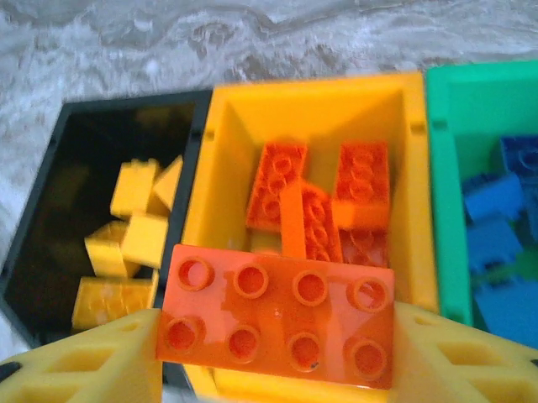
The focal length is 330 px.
Prompt: Need depth of the eight-stud orange-red brick near (278,316) from the camera.
Response: 0.083 m

Prompt: How much left-right adjustment before the fingers are lined up with the eight-stud orange-red brick near (278,316)?
Response: right by 0.001 m

